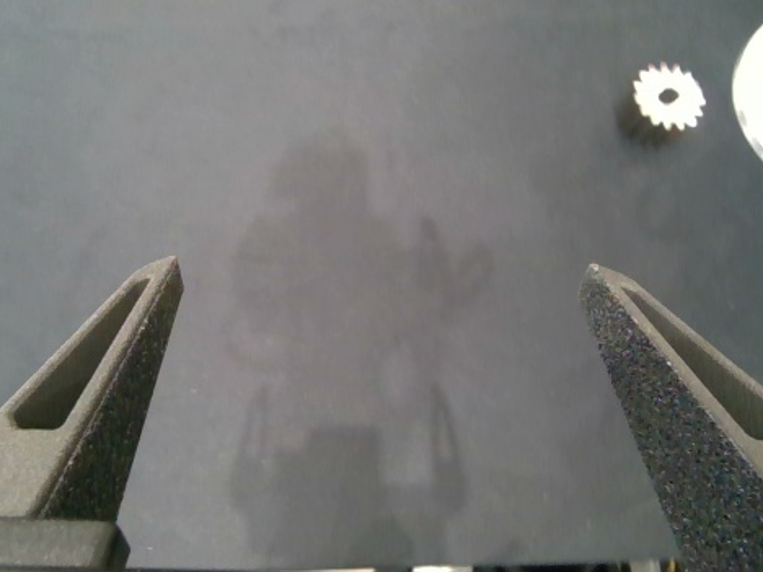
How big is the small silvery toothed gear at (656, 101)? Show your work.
Actual size ≈ 4.3 cm
Edges: (632, 92), (699, 119)
Apparent size = √((699 − 632)² + (119 − 92)²) = 72 px
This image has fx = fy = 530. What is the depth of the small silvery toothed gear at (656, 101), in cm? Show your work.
Depth = focal length × actual size / apparent size = 530 × 4.3 / 72 = 31.7 cm
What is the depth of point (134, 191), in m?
0.338
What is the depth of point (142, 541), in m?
0.296
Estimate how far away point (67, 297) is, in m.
0.324
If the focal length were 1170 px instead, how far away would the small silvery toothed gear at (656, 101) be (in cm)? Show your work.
Depth = focal length × actual size / apparent size = 1170 × 4.3 / 72 = 69.9 cm
